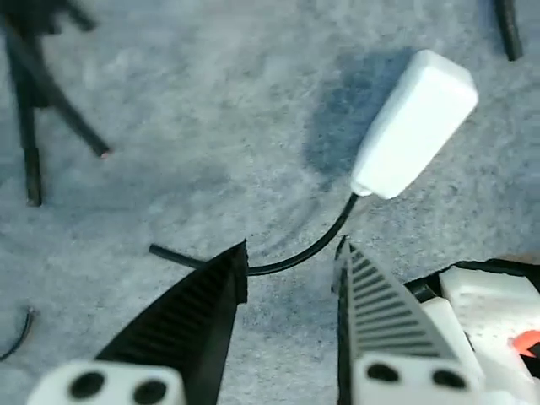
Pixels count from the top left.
Compute the depth of the point at (135, 42) in camera coordinates. (in inches) -> 6.9
What's the camera depth reading for the point at (218, 99), in inches? -> 7.6
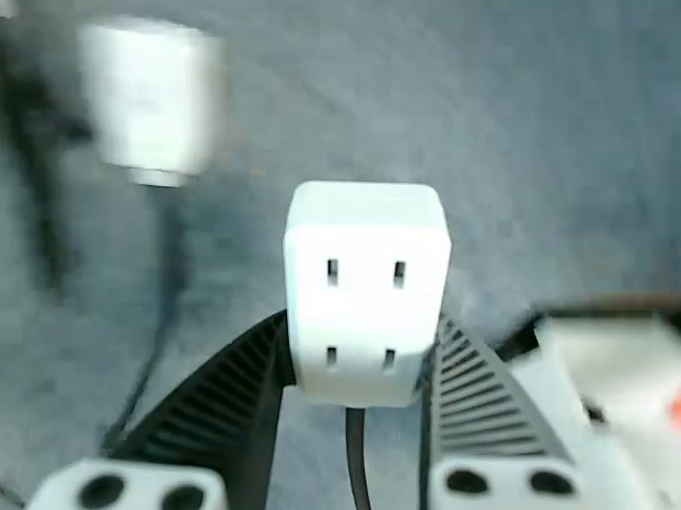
Compute the depth of the outlet socket at pixel (365, 290) in camera coordinates. (in inches) -> 4.2
What's the camera depth reading for the blurred white block at pixel (151, 96), in inches? -> 7.6
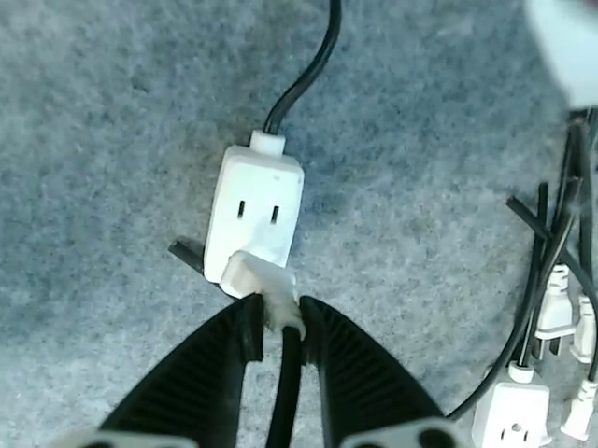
Compute the depth of the white plastic outlet socket block at pixel (254, 210) in camera coordinates. (in inches) -> 6.1
What's the camera depth reading for the point at (306, 212), in inches? -> 6.9
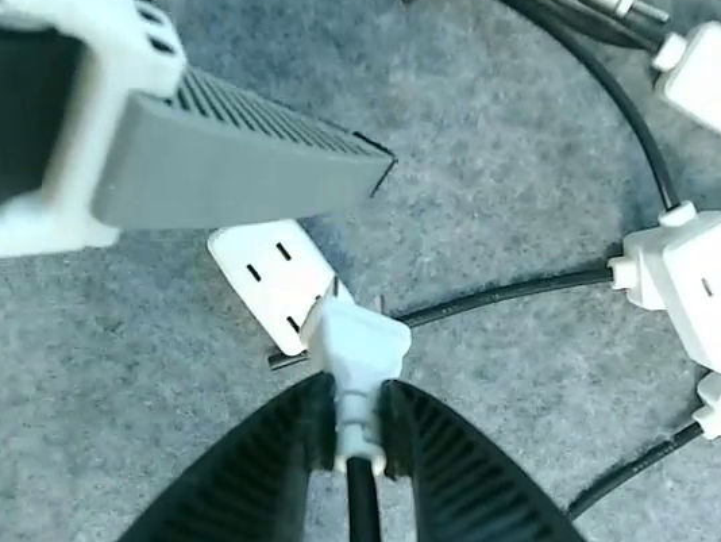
Compute the depth of the point at (548, 276) in camera coordinates. (in inches) -> 9.1
What's the camera depth reading for the white two-prong plug at pixel (362, 343), in inches? -> 5.6
